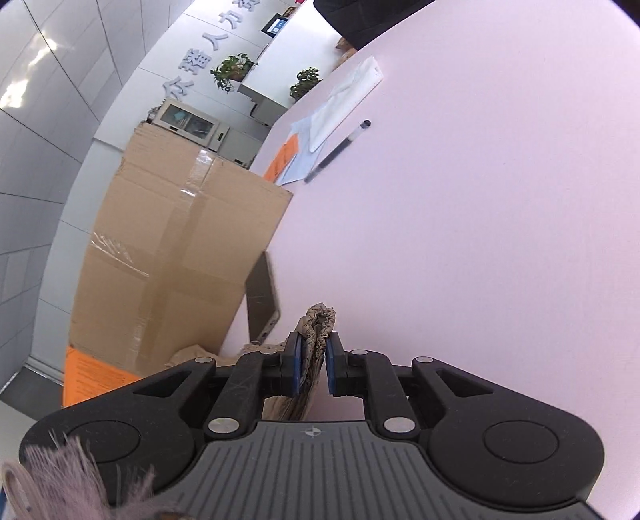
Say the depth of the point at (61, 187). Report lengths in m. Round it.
2.9 metres
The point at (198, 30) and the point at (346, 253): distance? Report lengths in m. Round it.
5.3 metres
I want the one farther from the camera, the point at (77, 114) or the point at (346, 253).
The point at (77, 114)
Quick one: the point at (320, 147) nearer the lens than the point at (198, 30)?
Yes
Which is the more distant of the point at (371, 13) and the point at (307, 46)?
The point at (307, 46)
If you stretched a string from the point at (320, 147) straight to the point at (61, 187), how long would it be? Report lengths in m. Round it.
4.2 metres
